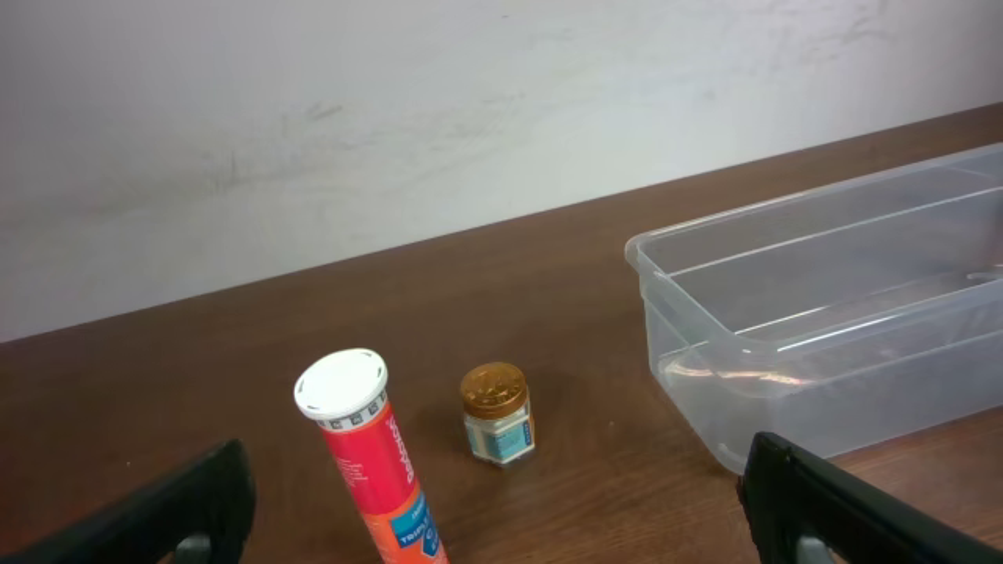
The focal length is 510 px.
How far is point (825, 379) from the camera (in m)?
0.231
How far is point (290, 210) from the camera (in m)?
0.578
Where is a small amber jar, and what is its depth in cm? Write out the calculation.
Position in the image: (492, 386)
Endpoints: (491, 364), (505, 464)
Size in pixels = √((505 - 491)² + (464 - 364)²) = 101 px
Actual size ≈ 6.0 cm
Distance = focal length × actual size / size in pixels = 510 × 6.0 / 101 = 30.3 cm
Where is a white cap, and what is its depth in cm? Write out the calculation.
Position in the image: (342, 381)
Endpoints: (298, 405), (383, 363)
Size in pixels = √((383 - 298)² + (405 - 363)²) = 95 px
Actual size ≈ 3.2 cm
Distance = focal length × actual size / size in pixels = 510 × 3.2 / 95 = 17.2 cm
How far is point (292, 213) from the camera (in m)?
0.579
